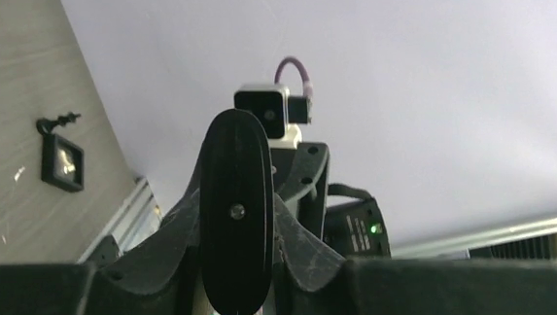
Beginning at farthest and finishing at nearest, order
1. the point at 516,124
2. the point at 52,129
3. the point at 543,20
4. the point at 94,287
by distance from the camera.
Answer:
the point at 516,124, the point at 543,20, the point at 52,129, the point at 94,287

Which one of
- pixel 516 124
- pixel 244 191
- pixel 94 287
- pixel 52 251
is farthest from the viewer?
pixel 516 124

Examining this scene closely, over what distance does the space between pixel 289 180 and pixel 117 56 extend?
61.0 cm

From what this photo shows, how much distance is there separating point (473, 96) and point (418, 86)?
0.104m

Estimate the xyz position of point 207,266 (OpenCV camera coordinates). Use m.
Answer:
(-0.016, 0.024, 0.092)

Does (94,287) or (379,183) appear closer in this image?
(94,287)

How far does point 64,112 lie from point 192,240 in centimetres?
63.7

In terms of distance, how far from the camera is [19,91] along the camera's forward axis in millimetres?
545

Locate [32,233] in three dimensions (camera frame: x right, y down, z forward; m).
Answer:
(-0.312, 0.097, 0.507)

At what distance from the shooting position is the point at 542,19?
2.473 feet

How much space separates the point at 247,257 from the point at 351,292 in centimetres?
5.5

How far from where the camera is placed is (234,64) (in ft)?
2.557

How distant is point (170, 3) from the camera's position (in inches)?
28.85

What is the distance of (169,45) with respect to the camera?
2.491 feet

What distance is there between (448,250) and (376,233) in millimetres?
630

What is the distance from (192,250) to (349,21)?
2.387ft

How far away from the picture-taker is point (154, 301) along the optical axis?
62mm

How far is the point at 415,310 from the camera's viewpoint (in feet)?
0.111

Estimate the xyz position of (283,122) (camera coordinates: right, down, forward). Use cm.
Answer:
(0.3, -2.9, 33.8)

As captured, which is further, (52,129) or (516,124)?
(516,124)

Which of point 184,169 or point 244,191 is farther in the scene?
point 184,169

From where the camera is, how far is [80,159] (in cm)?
61.9

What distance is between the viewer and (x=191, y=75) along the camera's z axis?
2.566 feet
